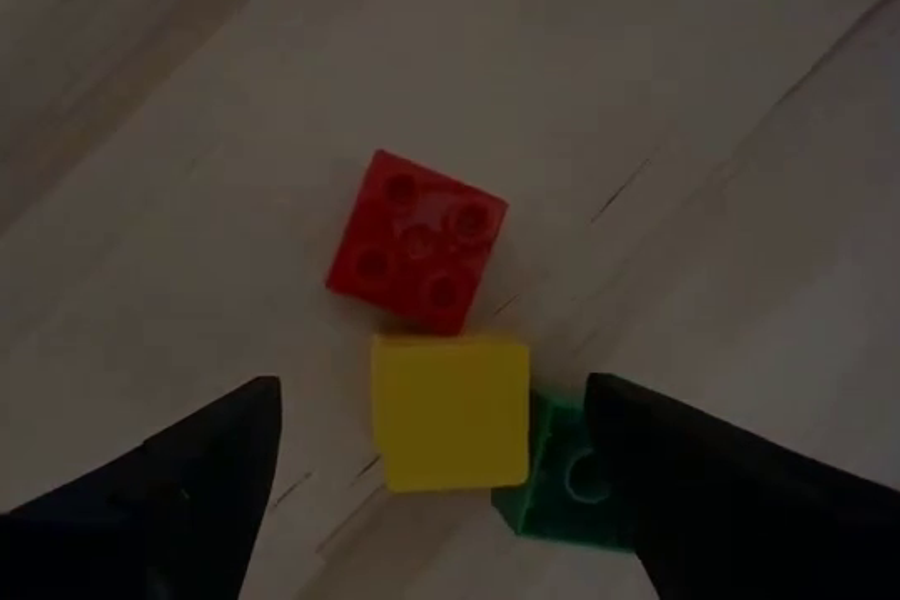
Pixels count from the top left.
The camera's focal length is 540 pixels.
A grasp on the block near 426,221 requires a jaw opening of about 3 cm.
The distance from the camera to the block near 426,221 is 11 cm.
